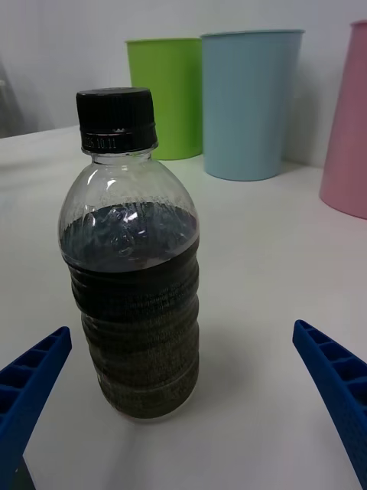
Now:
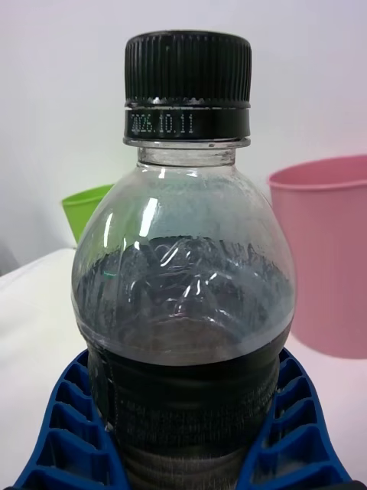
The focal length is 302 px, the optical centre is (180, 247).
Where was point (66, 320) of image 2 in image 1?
hidden
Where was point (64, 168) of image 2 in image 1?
[128, 22]
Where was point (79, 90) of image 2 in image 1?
out of view
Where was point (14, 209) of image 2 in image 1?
[66, 69]
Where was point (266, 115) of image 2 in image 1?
out of view
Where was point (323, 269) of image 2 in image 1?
out of view
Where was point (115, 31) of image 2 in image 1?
out of view
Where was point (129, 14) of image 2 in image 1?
out of view
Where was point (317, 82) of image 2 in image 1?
out of view
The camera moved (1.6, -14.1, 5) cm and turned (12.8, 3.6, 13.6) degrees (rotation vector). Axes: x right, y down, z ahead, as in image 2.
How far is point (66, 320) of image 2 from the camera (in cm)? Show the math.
Match in image 1: hidden, so can't triangulate
Depth ≈ 61.1 cm
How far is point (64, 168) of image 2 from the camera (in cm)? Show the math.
Match in image 1: (128, 22)
Lens distortion: too large to triangulate
Depth ≈ 85.6 cm
